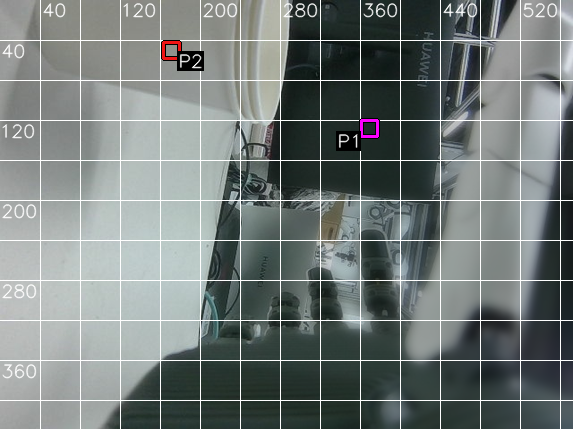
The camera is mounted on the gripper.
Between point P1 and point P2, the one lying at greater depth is point P1.
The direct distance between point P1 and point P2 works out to 62.6 centimetres.
